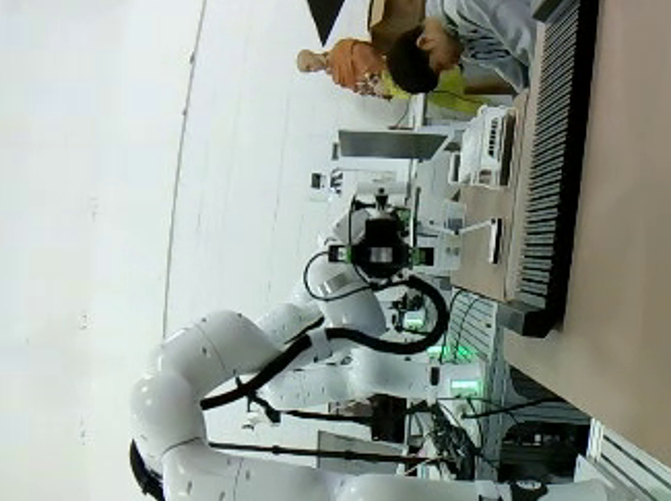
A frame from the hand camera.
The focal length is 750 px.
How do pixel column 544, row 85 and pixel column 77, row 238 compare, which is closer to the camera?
pixel column 544, row 85
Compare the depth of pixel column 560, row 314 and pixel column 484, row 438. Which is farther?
pixel column 484, row 438
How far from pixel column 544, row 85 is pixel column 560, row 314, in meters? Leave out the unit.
0.36
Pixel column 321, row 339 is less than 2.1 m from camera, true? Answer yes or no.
yes
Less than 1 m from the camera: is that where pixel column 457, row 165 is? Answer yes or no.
no
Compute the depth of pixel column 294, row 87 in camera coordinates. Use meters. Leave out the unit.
5.48
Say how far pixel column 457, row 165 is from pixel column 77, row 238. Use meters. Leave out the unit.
3.42
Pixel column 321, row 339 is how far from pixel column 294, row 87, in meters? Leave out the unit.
4.49
